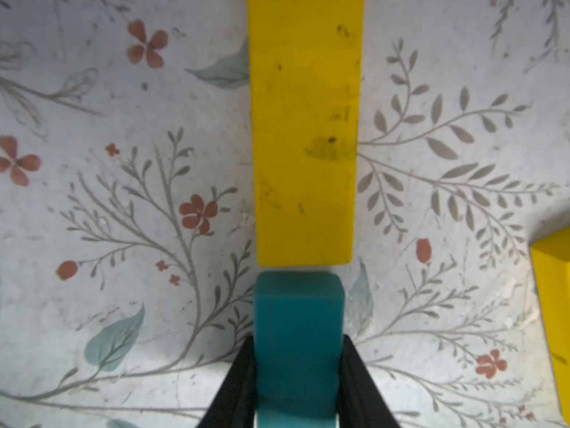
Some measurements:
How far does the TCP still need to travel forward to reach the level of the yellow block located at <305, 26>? About 1.1 cm
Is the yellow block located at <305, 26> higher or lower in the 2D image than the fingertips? Higher
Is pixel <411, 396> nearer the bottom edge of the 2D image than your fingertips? Yes
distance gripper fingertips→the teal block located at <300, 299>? About 3.3 cm
